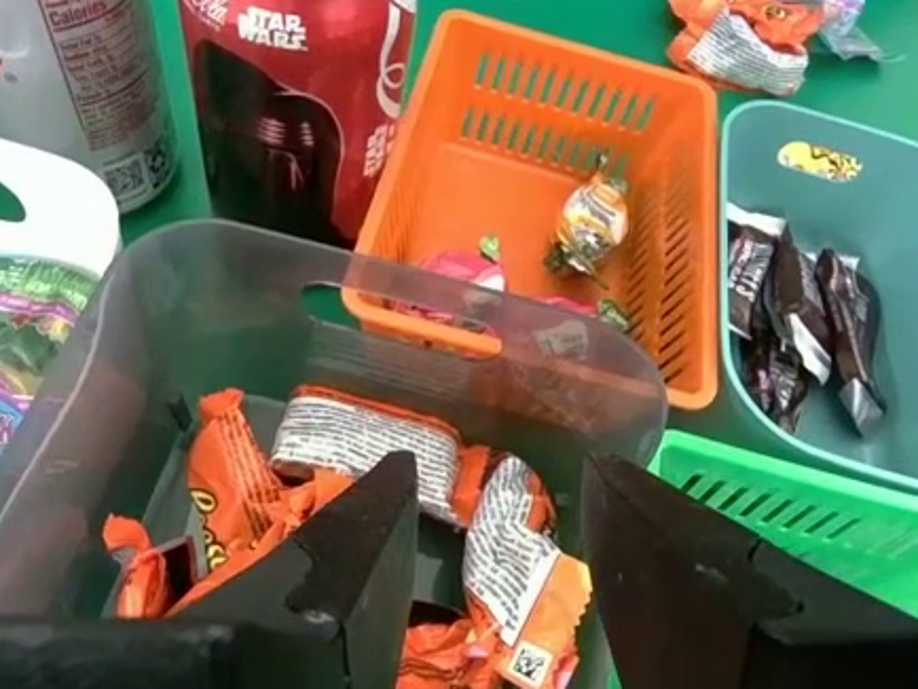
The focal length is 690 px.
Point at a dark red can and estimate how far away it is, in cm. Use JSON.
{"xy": [297, 43], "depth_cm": 17.0}
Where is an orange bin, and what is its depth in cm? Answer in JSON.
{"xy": [531, 104], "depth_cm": 29.1}
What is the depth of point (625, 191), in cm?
30.1
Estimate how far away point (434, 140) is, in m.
0.292
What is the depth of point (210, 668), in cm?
3.5
